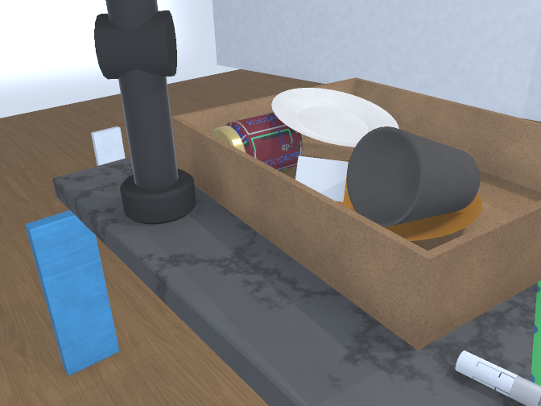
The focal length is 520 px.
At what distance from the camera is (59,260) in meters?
1.439

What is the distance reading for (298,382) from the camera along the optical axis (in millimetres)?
344

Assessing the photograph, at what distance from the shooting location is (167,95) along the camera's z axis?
20.39 inches

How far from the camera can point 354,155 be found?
0.495 meters

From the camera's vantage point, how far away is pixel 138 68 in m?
0.485

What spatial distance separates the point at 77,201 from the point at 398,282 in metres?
0.399

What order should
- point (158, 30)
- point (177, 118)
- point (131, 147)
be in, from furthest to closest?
point (177, 118)
point (131, 147)
point (158, 30)

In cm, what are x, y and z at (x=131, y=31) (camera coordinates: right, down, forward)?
(-12.6, -15.6, 47.0)

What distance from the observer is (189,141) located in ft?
1.992

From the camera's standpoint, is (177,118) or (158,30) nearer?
(158,30)

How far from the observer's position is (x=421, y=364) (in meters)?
0.356

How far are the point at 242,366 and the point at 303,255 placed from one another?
122 millimetres

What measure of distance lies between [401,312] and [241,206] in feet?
0.724

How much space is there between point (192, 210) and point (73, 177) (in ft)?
0.648

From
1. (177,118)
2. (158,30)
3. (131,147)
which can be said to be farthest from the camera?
(177,118)

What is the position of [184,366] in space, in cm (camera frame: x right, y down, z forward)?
(-26.7, 50.8, 161.7)

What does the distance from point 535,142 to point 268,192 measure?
302 millimetres

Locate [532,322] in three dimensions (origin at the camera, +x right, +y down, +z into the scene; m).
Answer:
(0.193, 0.088, 0.392)

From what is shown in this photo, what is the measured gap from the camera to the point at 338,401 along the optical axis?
32.9 cm

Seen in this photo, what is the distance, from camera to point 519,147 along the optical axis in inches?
23.05

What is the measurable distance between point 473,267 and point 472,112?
31.0cm
